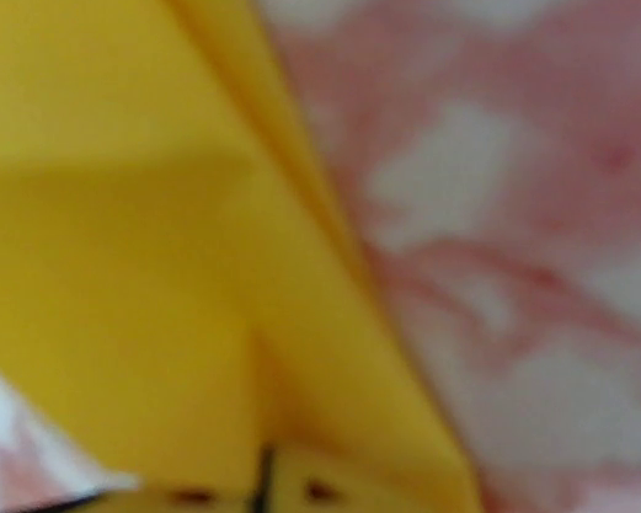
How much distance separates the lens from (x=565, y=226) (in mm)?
70

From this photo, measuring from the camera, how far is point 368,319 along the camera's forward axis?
0.290ft

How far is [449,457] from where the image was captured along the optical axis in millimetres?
96

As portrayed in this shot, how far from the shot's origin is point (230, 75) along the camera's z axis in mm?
81

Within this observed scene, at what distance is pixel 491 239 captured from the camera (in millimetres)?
76

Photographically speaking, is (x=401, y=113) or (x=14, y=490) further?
(x=14, y=490)

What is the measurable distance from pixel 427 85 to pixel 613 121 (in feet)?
0.06

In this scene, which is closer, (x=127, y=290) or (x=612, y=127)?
(x=612, y=127)

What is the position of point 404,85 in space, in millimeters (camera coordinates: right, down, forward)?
(8, -15, 72)

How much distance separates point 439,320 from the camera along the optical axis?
0.09m

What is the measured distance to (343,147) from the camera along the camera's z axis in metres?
0.08

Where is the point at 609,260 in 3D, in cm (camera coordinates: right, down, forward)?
(2.5, 0.1, 6.8)

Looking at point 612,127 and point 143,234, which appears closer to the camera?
point 612,127

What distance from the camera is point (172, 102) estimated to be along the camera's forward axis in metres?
0.08

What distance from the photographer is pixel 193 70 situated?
7.9 centimetres

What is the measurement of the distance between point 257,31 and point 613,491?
63mm

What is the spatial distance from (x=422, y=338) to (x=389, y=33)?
0.115 ft

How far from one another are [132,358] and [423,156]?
39 millimetres

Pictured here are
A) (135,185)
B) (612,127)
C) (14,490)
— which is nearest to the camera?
(612,127)

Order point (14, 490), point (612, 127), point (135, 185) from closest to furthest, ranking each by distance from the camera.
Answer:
point (612, 127)
point (135, 185)
point (14, 490)

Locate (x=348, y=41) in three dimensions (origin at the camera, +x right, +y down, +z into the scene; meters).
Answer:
(0.003, -0.019, 0.073)
